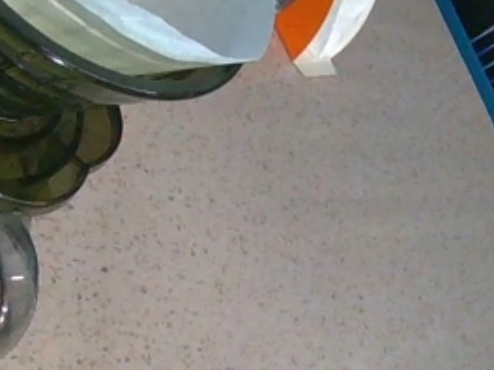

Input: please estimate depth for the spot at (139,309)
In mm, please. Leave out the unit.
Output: 368
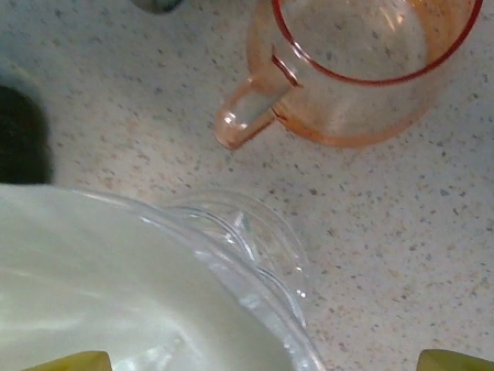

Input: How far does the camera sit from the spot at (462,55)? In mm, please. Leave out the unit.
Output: 233
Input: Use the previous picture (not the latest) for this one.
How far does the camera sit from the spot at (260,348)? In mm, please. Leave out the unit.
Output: 414
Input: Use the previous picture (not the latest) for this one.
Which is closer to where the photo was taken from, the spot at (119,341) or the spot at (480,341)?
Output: spot at (119,341)
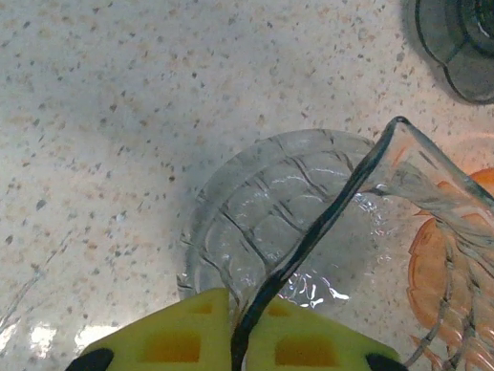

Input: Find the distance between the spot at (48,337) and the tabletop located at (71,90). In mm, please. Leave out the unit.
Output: 105
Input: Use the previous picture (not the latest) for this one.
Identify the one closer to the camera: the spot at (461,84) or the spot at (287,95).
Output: spot at (287,95)
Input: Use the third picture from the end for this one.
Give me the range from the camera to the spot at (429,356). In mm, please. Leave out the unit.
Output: 523
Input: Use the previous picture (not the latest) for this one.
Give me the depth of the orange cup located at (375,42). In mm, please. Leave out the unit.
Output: 237
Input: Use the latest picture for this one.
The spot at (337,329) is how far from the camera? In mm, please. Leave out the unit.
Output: 71
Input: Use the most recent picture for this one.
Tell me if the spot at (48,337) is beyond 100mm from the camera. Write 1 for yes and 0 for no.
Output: 1
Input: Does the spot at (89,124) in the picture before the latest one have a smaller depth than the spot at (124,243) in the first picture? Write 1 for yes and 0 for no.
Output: 1
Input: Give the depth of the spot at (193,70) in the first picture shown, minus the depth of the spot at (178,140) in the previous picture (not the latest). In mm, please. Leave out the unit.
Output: -52
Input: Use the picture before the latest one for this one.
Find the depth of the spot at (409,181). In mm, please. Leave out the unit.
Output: 234
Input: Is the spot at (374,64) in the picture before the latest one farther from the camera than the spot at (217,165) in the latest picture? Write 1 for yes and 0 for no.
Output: 1
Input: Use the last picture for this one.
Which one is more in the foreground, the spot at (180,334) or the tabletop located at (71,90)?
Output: spot at (180,334)
